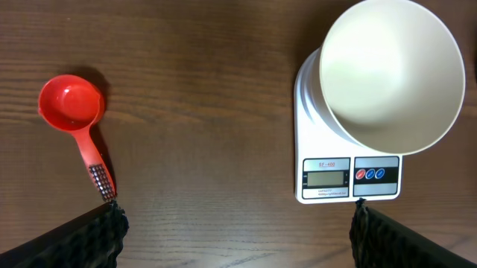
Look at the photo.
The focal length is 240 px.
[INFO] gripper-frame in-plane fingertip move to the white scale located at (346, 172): right 143 millimeters, then down 117 millimeters
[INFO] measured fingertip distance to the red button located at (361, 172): 285 millimeters
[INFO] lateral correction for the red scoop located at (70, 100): left
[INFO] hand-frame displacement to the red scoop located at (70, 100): left 209 millimeters, then down 20 millimeters, then forward 213 millimeters
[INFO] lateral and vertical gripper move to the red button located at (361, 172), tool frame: right 165 millimeters, then down 118 millimeters
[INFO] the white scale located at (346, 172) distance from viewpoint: 324 millimeters
